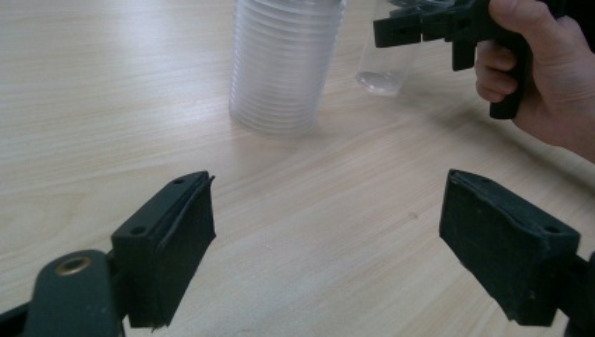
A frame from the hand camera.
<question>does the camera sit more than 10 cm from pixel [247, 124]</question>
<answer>Yes.</answer>
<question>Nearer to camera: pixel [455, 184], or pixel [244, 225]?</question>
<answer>Pixel [455, 184].</answer>
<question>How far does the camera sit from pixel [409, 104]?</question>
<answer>Roughly 31.0 cm.</answer>
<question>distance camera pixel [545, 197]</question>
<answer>Roughly 24.3 cm.</answer>
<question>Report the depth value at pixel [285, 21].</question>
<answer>Roughly 17.3 cm.</answer>
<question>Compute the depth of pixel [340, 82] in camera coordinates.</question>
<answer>Roughly 31.5 cm.</answer>
